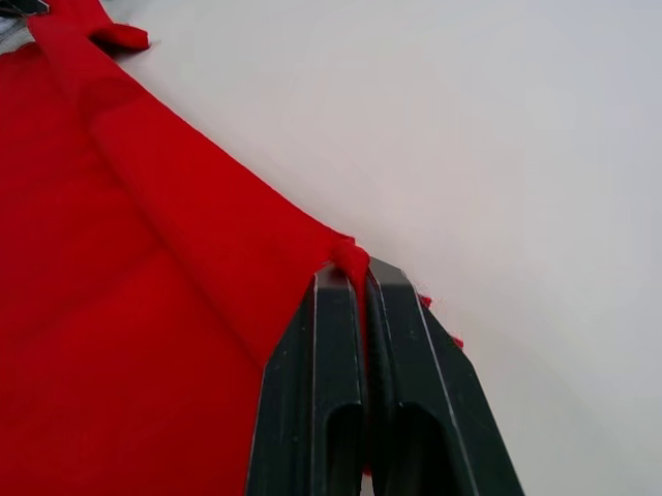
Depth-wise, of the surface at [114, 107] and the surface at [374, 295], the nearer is the surface at [374, 295].
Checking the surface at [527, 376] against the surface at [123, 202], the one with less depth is the surface at [527, 376].
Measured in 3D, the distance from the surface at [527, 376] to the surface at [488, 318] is 0.6 inches.
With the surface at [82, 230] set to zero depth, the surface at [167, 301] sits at -1.2 inches.
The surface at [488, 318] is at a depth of 3.9 inches.
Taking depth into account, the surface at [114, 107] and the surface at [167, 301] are 4.9 inches apart.
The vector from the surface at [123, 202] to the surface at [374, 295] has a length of 5.5 inches.
